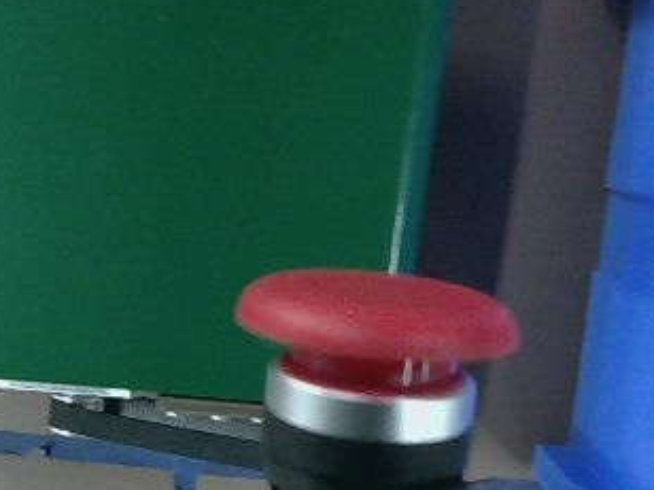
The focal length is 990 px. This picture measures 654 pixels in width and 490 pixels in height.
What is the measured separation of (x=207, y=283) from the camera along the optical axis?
31.3 cm

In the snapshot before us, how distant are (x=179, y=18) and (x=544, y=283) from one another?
0.593 feet

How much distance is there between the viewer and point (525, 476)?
1.335 ft

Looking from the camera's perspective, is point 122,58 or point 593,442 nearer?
point 122,58

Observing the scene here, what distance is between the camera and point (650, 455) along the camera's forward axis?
0.317 meters

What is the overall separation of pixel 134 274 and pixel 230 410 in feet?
0.179

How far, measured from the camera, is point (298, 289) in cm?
15.0

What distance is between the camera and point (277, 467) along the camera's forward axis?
144 mm

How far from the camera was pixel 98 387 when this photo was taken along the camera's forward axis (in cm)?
31.4

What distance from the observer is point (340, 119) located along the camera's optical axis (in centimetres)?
31.1

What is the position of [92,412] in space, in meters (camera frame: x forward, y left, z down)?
(0.341, 0.083, 0.059)

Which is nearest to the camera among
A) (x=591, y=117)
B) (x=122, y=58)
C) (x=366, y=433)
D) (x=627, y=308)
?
(x=366, y=433)

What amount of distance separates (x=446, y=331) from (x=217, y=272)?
18.2 cm

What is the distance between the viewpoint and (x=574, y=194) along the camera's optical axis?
392 millimetres

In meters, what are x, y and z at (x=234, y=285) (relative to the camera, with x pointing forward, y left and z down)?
(0.314, 0.029, 0.013)

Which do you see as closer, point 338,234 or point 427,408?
point 427,408

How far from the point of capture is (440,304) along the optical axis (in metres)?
0.146

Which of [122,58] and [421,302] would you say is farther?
[122,58]

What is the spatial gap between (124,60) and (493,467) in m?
0.222

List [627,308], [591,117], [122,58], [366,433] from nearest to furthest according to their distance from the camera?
[366,433] < [122,58] < [627,308] < [591,117]

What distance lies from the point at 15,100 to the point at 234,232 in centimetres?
7.9

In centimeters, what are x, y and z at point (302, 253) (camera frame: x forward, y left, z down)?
(31.5, 0.8, 0.3)

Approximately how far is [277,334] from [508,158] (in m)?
0.258
